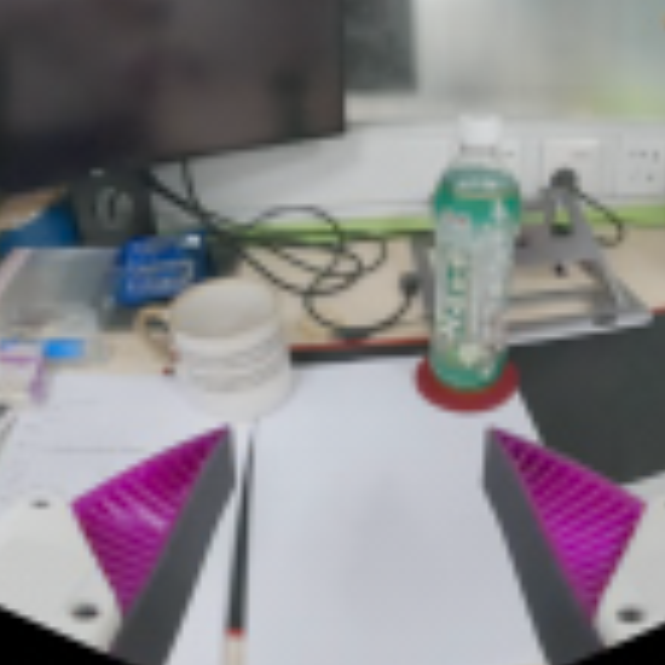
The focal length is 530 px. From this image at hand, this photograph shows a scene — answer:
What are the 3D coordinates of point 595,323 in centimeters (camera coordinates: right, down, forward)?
(25.3, 0.0, 46.9)

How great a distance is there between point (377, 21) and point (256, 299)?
369 mm

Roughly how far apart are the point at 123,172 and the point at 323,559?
1.399 ft

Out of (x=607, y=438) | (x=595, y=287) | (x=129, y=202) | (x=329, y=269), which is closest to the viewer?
(x=607, y=438)

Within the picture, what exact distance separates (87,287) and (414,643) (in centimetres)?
44.0

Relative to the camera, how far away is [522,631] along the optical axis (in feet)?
0.826

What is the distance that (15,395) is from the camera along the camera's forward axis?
0.414 metres

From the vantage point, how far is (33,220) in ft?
1.862

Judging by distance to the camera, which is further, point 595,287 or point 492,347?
point 595,287

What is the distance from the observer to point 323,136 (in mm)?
554

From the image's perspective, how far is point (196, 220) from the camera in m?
0.661

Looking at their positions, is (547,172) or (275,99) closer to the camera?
(275,99)

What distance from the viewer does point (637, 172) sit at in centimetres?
60.2

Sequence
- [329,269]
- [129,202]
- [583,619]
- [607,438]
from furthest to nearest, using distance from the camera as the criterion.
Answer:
[129,202] → [329,269] → [607,438] → [583,619]

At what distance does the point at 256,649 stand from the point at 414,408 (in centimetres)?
22.8

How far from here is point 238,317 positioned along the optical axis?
44.3 centimetres

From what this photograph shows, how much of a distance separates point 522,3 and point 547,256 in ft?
1.025

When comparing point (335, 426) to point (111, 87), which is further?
point (111, 87)

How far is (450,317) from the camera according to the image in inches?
14.95

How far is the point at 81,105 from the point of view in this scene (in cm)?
45.7

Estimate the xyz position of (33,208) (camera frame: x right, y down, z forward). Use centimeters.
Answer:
(-38.0, -13.8, 57.8)

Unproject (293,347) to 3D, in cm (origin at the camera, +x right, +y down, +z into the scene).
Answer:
(-3.7, 1.5, 50.0)

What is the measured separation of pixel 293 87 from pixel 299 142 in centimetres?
6.2
